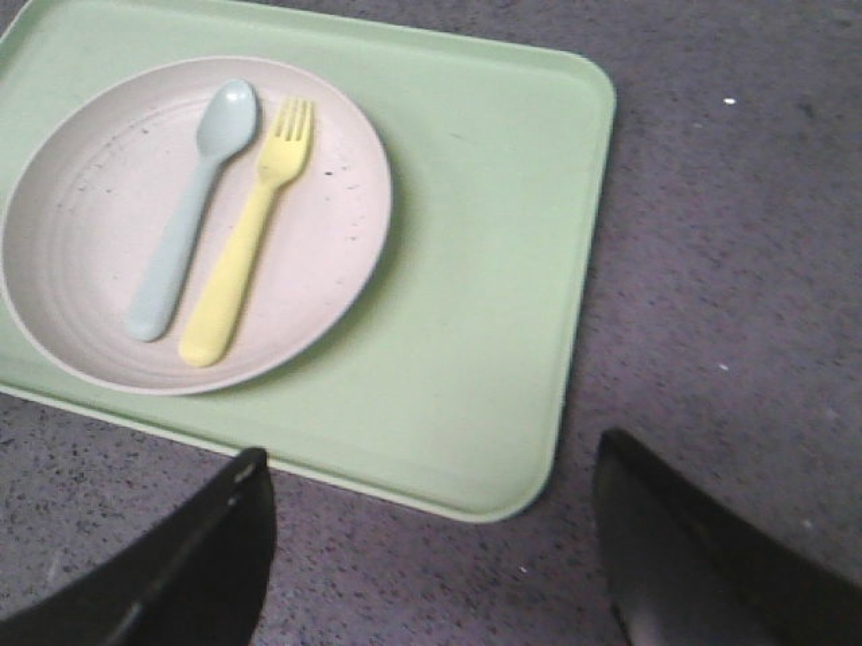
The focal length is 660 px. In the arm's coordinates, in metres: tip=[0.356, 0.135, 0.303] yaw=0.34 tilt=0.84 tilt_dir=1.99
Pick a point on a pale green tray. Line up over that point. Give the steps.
Pale green tray: pixel (426, 403)
Going straight down, the gripper lands at: (486, 583)
Gap right in the image ~ -0.024 m
Gap up in the image ~ 0.080 m
Image right, in the arm's axes = (cos(yaw), sin(yaw)) = (cos(0.34), sin(0.34)) = (0.943, 0.333)
Image up, in the arm's axes = (-sin(yaw), cos(yaw)) = (-0.333, 0.943)
Move = gap right * image right + gap up * image up = -0.024 * (0.943, 0.333) + 0.080 * (-0.333, 0.943) = (-0.049, 0.067) m
Goal = tip + move = (0.356, 0.135) + (-0.049, 0.067) = (0.307, 0.202) m
Length of the move = sqrt((-0.049)**2 + 0.067**2) = 0.083 m
Lined up before the move (within 0.02 m)? 0.083 >= 0.02, so no
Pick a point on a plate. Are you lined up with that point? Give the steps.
Plate: pixel (90, 205)
Going straight down, the gripper lands at: (486, 583)
Gap right in the image ~ -0.204 m
Gap up in the image ~ 0.195 m
Image right, in the arm's axes = (cos(yaw), sin(yaw)) = (cos(0.34), sin(0.34)) = (0.943, 0.333)
Image up, in the arm's axes = (-sin(yaw), cos(yaw)) = (-0.333, 0.943)
Move = gap right * image right + gap up * image up = -0.204 * (0.943, 0.333) + 0.195 * (-0.333, 0.943) = (-0.257, 0.116) m
Goal = tip + move = (0.356, 0.135) + (-0.257, 0.116) = (0.099, 0.251) m
Length of the move = sqrt((-0.257)**2 + 0.116**2) = 0.282 m
Lined up (within 0.02 m)? 0.282 >= 0.02, so no
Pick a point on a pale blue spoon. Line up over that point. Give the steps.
Pale blue spoon: pixel (229, 121)
Going straight down, the gripper lands at: (486, 583)
Gap right in the image ~ -0.129 m
Gap up in the image ~ 0.243 m
Image right, in the arm's axes = (cos(yaw), sin(yaw)) = (cos(0.34), sin(0.34)) = (0.943, 0.333)
Image up, in the arm's axes = (-sin(yaw), cos(yaw)) = (-0.333, 0.943)
Move = gap right * image right + gap up * image up = -0.129 * (0.943, 0.333) + 0.243 * (-0.333, 0.943) = (-0.203, 0.186) m
Goal = tip + move = (0.356, 0.135) + (-0.203, 0.186) = (0.153, 0.321) m
Length of the move = sqrt((-0.203)**2 + 0.186**2) = 0.275 m
Lined up before the move (within 0.02 m)? 0.275 >= 0.02, so no
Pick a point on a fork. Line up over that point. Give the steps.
Fork: pixel (208, 335)
Going straight down, the gripper lands at: (486, 583)
Gap right in the image ~ -0.128 m
Gap up in the image ~ 0.113 m
Image right, in the arm's axes = (cos(yaw), sin(yaw)) = (cos(0.34), sin(0.34)) = (0.943, 0.333)
Image up, in the arm's axes = (-sin(yaw), cos(yaw)) = (-0.333, 0.943)
Move = gap right * image right + gap up * image up = -0.128 * (0.943, 0.333) + 0.113 * (-0.333, 0.943) = (-0.158, 0.064) m
Goal = tip + move = (0.356, 0.135) + (-0.158, 0.064) = (0.198, 0.199) m
Length of the move = sqrt((-0.158)**2 + 0.064**2) = 0.170 m
Lined up before the move (within 0.02 m)? 0.170 >= 0.02, so no
